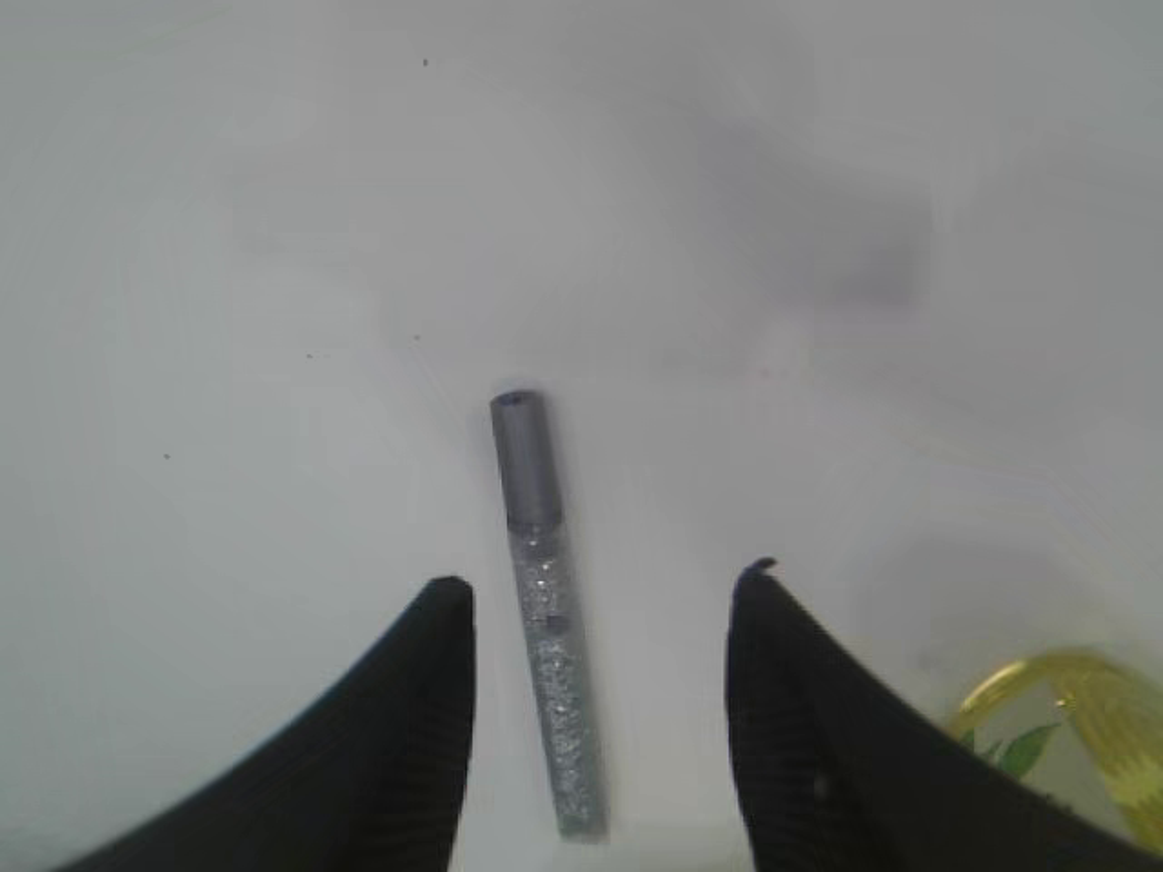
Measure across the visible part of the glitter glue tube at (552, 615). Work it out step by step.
True span: about 1.4 cm
Edge pixels: (524, 620), (577, 611)
Span in pixels = sqrt((577 - 524)^2 + (620 - 611)^2) = 54 px
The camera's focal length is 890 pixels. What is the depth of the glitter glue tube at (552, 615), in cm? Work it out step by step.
Distance from the camera = focal length * true span / span in pixels = 890 * 1.4 / 54 = 23.1 cm
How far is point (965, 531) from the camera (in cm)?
20.7
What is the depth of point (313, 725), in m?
0.082
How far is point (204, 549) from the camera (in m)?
0.245
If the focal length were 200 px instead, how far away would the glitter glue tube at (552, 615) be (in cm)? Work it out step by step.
Distance from the camera = focal length * true span / span in pixels = 200 * 1.4 / 54 = 5.2 cm
